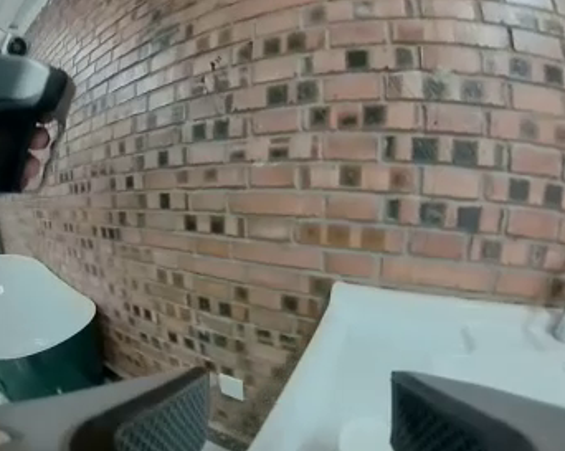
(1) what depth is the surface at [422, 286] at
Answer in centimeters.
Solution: approximately 46.3 cm
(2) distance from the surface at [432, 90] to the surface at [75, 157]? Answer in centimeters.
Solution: approximately 131.6 cm
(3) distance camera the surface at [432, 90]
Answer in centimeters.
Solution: approximately 40.0 cm
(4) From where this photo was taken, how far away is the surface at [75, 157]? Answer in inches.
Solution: approximately 36.5 in
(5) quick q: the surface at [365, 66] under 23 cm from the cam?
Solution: no
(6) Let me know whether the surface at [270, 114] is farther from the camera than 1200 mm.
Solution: no
